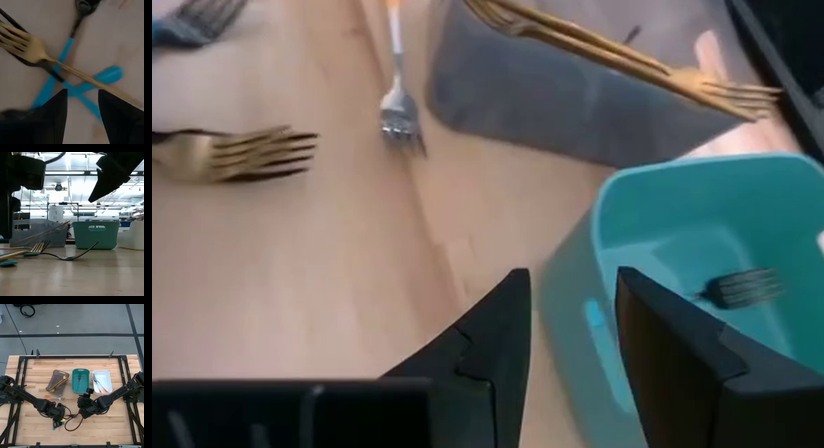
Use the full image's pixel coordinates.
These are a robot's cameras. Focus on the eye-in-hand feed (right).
farther object (the teal tray located at (651, 234) | the grey tray located at (552, 98)) ... the teal tray
the dark fork located at (742, 286) est. width ... 24 millimeters
the orange-handled fork located at (397, 98) camera depth ... 262 millimeters
camera-to-dark fork located at (742, 286) distance ... 310 millimeters
